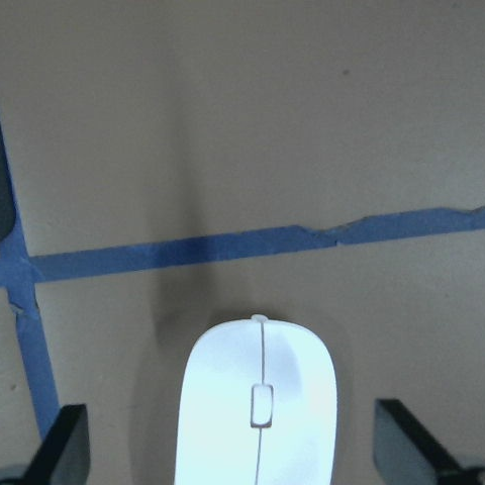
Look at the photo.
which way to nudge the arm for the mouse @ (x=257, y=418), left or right right
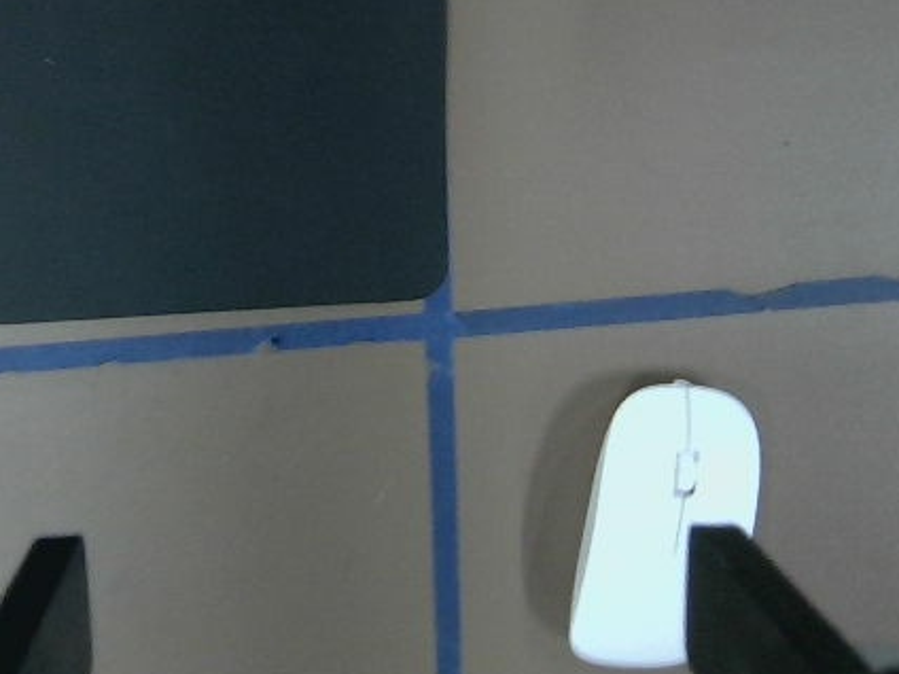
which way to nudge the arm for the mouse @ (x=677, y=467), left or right right
